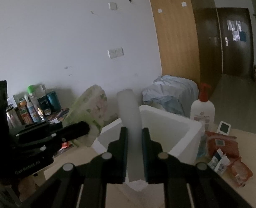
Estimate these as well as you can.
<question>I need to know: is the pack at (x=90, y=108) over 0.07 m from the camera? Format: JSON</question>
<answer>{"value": true}</answer>
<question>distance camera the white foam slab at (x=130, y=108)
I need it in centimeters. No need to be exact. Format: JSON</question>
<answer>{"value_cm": 14}</answer>
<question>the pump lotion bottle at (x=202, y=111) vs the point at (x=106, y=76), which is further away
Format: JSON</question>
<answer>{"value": "point at (x=106, y=76)"}</answer>
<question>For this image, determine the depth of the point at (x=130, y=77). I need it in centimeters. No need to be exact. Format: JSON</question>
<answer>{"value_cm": 143}</answer>
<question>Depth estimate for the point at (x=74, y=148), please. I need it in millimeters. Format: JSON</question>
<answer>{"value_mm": 480}</answer>
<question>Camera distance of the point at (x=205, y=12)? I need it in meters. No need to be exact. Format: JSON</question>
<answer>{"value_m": 1.39}</answer>
